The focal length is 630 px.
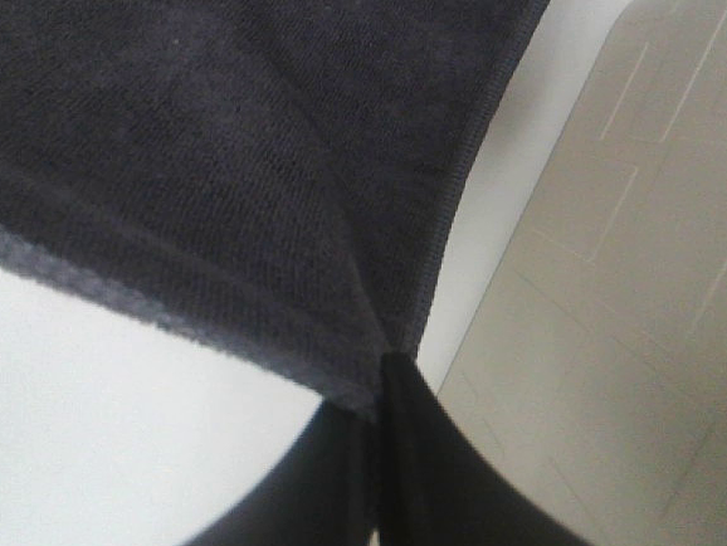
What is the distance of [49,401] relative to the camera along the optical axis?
0.245 metres

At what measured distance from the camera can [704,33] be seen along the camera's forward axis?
192mm

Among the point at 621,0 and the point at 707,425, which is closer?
the point at 707,425

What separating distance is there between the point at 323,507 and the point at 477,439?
0.170 metres

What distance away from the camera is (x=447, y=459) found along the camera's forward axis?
0.083 metres

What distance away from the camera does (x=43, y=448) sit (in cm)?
25.1

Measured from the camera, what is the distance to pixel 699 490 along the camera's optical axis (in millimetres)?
135

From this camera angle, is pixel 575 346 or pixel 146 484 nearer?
pixel 575 346

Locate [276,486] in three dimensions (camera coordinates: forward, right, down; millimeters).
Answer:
(77, -10, 25)

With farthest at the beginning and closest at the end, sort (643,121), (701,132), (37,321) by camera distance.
(37,321) → (643,121) → (701,132)

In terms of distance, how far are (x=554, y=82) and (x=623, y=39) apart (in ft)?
0.096

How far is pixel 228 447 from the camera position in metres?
0.263

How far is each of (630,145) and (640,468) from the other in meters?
0.107

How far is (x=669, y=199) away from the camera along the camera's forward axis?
7.04 inches

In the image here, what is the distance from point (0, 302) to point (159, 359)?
0.190ft

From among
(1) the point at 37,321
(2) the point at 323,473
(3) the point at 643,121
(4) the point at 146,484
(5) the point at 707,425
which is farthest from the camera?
(4) the point at 146,484

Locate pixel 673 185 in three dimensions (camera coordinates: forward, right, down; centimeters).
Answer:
(18.0, 8.9, -2.5)

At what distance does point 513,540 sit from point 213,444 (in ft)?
0.705

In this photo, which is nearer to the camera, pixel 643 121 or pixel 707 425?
pixel 707 425

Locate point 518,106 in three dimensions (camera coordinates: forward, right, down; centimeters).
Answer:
(23.1, 5.8, -6.2)

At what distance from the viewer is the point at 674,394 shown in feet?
0.494

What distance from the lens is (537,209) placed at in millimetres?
240

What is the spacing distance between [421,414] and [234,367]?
0.168 metres
